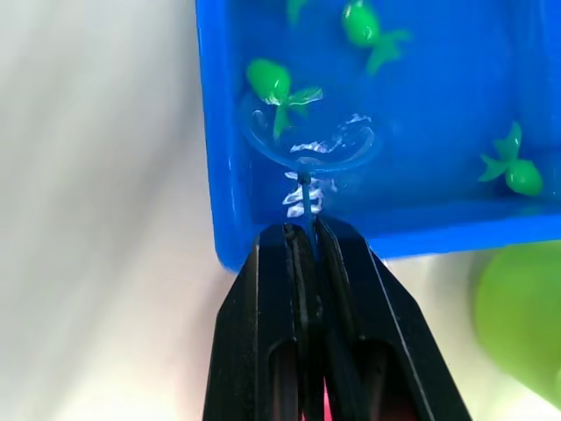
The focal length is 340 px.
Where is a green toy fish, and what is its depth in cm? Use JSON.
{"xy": [522, 175], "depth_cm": 18.7}
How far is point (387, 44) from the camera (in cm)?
18.1
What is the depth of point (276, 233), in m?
0.081
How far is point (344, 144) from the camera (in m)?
0.174
